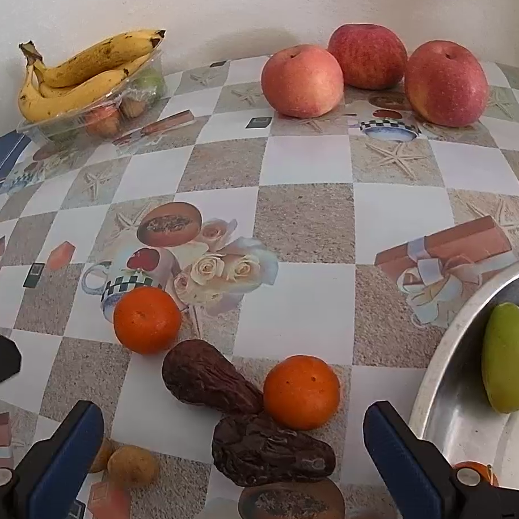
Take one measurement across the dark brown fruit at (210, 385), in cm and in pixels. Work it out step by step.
Real size ≈ 2.7 cm
Edge pixels: (193, 404), (231, 363)
Apparent size = √((231 − 193)² + (404 − 363)²) = 56 px
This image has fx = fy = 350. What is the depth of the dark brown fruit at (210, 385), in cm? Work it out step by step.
Distance from the camera = focal length × real size ÷ apparent size = 350 × 2.7 ÷ 56 = 16.9 cm
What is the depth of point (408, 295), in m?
0.177
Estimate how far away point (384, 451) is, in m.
0.094
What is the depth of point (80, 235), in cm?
27.4
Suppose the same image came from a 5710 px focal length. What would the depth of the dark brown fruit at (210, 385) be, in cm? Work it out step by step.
Distance from the camera = focal length × real size ÷ apparent size = 5710 × 2.7 ÷ 56 = 275.3 cm
